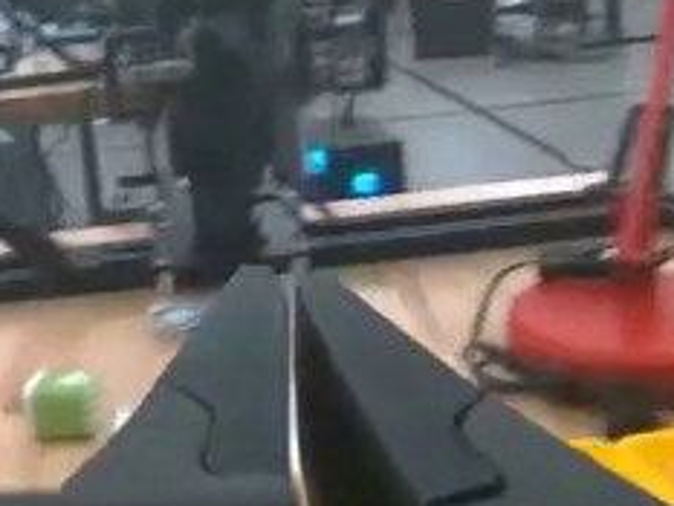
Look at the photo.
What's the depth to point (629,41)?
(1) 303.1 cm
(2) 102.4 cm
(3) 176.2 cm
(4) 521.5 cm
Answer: 4
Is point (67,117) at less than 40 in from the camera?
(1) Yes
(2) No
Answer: 2
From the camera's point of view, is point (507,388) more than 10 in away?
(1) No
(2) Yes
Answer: 2
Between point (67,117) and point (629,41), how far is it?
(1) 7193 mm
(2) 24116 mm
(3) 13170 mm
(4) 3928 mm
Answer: 4
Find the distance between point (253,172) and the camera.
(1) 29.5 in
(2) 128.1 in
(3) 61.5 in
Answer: 1
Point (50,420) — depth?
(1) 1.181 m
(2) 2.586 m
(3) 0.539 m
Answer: 3
